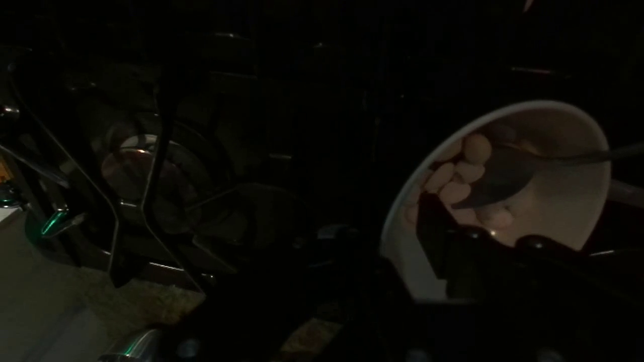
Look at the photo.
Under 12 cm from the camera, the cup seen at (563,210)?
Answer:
nope
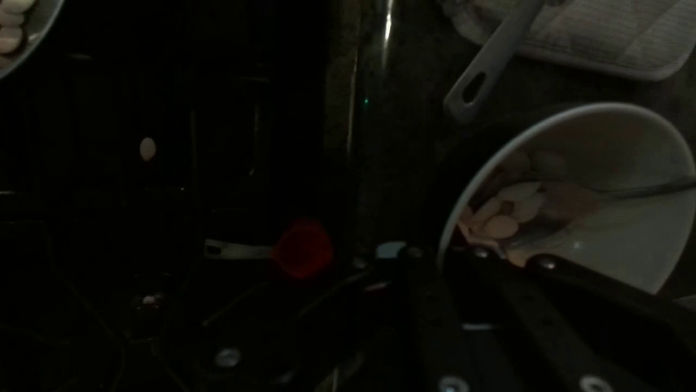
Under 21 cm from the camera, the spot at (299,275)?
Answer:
nope
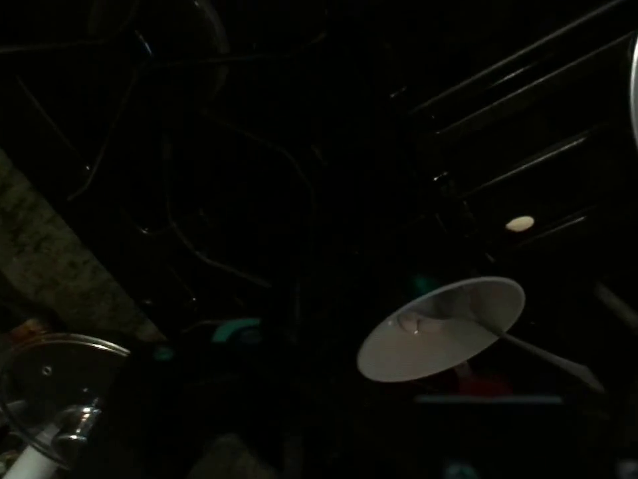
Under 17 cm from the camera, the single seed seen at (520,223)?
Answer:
nope
